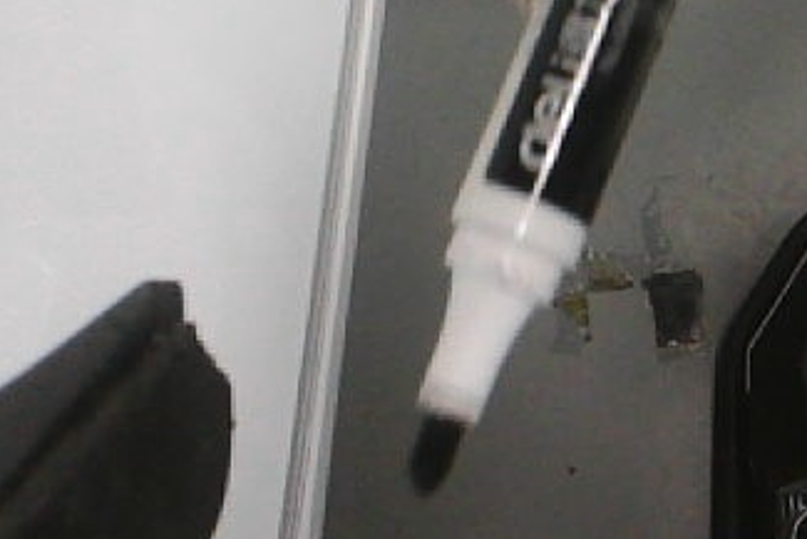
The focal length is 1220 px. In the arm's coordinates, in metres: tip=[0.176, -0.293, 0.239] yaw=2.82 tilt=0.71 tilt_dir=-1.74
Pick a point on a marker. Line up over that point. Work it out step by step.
Marker: at (577, 85)
Spot straight below the gripper: (625, 528)
Gap right in the image ≈ 0.005 m (as if seen from straight overhead; perspective puts the point's pixel left of the landing spot)
Gap up in the image ≈ 0.041 m
Image right, in the arm's axes = (cos(yaw), sin(yaw)) = (cos(2.82), sin(2.82)) = (-0.949, 0.316)
Image up, in the arm's axes = (-sin(yaw), cos(yaw)) = (-0.316, -0.949)
Move = gap right × image right + gap up × image up = 0.005 × (-0.949, 0.316) + 0.041 × (-0.316, -0.949) = (-0.018, -0.037) m
Goal = tip + move = (0.176, -0.293) + (-0.018, -0.037) = (0.158, -0.330) m
Distance to move = √((-0.018)² + (-0.037)²) = 0.041 m
Already lined up (within 0.02 m)? 0.041 ≥ 0.02, so no
